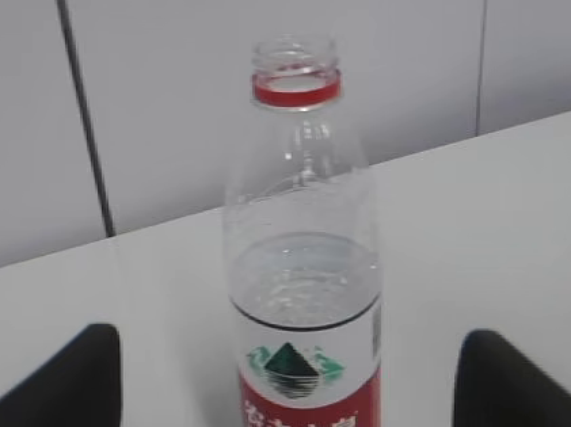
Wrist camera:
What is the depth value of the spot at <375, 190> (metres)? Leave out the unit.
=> 0.556
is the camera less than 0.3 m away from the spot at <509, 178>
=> no
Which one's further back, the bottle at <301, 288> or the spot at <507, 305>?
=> spot at <507, 305>
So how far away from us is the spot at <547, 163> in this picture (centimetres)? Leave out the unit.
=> 57.0
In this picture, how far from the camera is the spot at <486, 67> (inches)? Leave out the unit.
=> 24.6
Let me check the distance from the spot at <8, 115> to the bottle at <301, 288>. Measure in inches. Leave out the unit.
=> 13.0
